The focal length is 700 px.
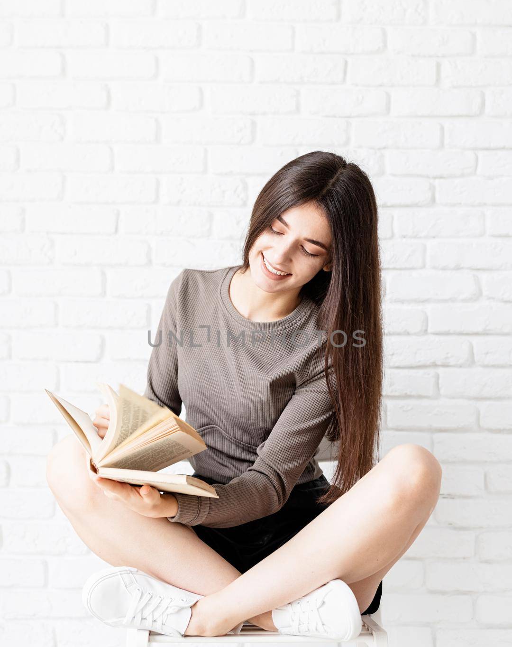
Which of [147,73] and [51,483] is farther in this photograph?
[147,73]

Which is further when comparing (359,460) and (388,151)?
(388,151)

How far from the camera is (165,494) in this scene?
1.22 meters

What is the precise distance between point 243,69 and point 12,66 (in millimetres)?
604

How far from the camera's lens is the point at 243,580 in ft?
3.93

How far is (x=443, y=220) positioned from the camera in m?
1.85

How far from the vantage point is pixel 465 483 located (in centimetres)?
183

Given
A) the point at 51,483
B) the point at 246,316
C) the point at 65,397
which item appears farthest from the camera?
the point at 65,397

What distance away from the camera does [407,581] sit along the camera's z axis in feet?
6.01

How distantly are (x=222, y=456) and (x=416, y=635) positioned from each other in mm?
797

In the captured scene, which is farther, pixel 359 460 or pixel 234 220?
pixel 234 220

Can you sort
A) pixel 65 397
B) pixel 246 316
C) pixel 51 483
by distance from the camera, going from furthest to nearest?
1. pixel 65 397
2. pixel 246 316
3. pixel 51 483

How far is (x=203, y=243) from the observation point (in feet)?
6.00

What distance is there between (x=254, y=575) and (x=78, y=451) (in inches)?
14.8

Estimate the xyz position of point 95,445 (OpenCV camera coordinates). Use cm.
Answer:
(-25, 19, 107)

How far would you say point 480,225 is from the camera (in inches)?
73.0

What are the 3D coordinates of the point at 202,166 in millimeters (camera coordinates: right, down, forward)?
(-140, -408, 1830)

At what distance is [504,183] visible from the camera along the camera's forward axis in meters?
1.86

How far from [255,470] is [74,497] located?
1.18 feet

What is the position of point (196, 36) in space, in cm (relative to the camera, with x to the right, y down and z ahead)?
(-16, -75, 184)

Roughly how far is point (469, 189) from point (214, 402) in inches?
35.8

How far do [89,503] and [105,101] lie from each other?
1.10m

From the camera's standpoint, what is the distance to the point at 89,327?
1.83 meters
